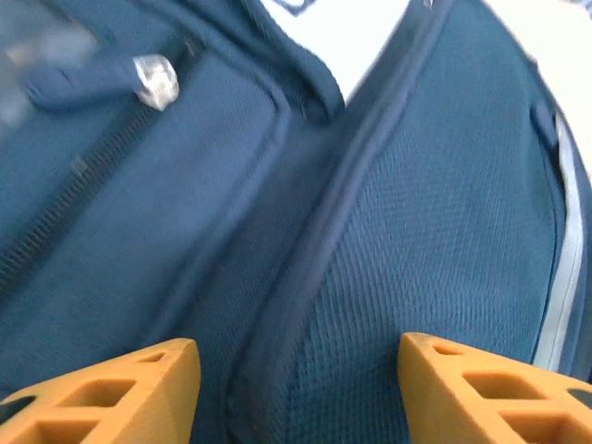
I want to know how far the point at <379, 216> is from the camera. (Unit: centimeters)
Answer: 10.2 centimeters
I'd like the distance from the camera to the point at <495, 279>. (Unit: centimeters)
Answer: 11.9 centimeters
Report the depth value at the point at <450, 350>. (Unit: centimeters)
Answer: 8.0 centimeters
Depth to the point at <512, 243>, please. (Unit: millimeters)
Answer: 127 millimeters
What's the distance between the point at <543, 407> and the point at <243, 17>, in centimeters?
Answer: 14.0 centimeters
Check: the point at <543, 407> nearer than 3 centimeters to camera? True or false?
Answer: False
